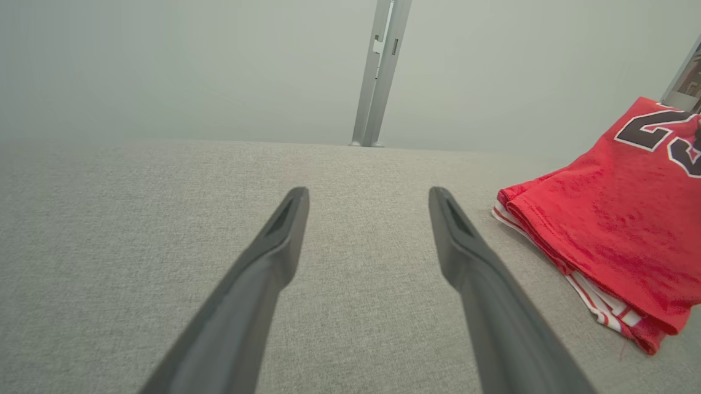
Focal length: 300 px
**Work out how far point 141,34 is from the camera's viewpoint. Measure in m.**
roughly 0.537 m

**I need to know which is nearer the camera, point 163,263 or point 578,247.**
point 163,263

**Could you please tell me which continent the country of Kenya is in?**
Kenya is in Africa.

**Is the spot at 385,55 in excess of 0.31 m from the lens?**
yes

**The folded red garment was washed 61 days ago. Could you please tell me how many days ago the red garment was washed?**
The red garment was washed 61 days ago.

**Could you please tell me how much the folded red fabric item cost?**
Sorry, the photo can't show its price.

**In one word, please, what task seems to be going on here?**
Folding

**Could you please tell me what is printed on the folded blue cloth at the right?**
The cloth is actually red, with dark numbers.

